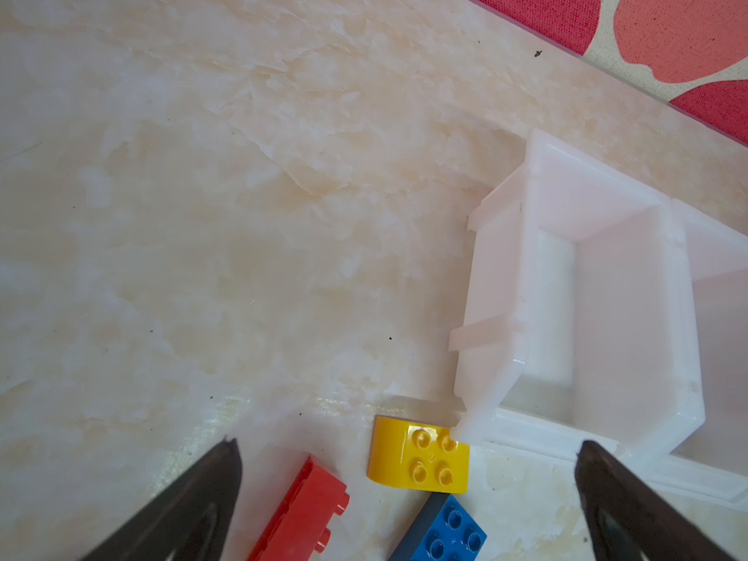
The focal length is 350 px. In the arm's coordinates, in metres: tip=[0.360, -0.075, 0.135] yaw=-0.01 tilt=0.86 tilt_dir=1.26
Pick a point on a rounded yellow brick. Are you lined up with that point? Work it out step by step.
Rounded yellow brick: at (417, 458)
Going straight down, the gripper lands at: (336, 424)
Offset right in the image ≈ 0.044 m
Offset up in the image ≈ -0.017 m
Image right, in the arm's axes = (cos(yaw), sin(yaw)) = (cos(-0.01), sin(-0.01)) = (1.000, -0.010)
Image up, in the arm's axes = (-sin(yaw), cos(yaw)) = (0.010, 1.000)
Move = offset right × image right + offset up × image up = 0.044 × (1.000, -0.010) + (-0.017) × (0.010, 1.000) = (0.044, -0.017) m
Goal = tip + move = (0.360, -0.075) + (0.044, -0.017) = (0.404, -0.092) m
Length of the move = √(0.044² + (-0.017)²) = 0.047 m
Lined up (within 0.02 m)? 0.047 ≥ 0.02, so no
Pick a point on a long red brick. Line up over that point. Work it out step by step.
Long red brick: at (302, 519)
Going straight down, the gripper lands at: (336, 424)
Offset right in the image ≈ -0.018 m
Offset up in the image ≈ -0.036 m
Image right, in the arm's axes = (cos(yaw), sin(yaw)) = (cos(-0.01), sin(-0.01)) = (1.000, -0.010)
Image up, in the arm's axes = (-sin(yaw), cos(yaw)) = (0.010, 1.000)
Move = offset right × image right + offset up × image up = -0.018 × (1.000, -0.010) + (-0.036) × (0.010, 1.000) = (-0.018, -0.036) m
Goal = tip + move = (0.360, -0.075) + (-0.018, -0.036) = (0.342, -0.111) m
Length of the move = √((-0.018)² + (-0.036)²) = 0.040 m
Already lined up (within 0.02 m)? 0.040 ≥ 0.02, so no
